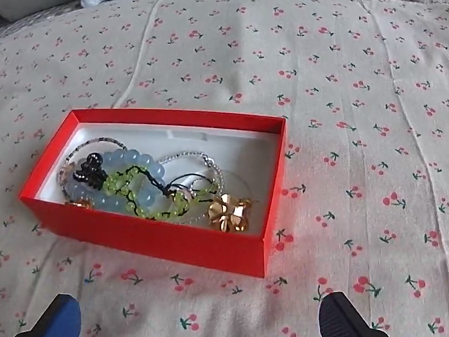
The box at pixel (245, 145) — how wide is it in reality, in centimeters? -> about 10.6 cm
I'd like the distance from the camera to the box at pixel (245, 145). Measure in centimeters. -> about 22.4 cm
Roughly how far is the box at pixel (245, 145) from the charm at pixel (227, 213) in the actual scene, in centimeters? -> about 5.7 cm
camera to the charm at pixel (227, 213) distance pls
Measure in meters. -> about 0.194 m
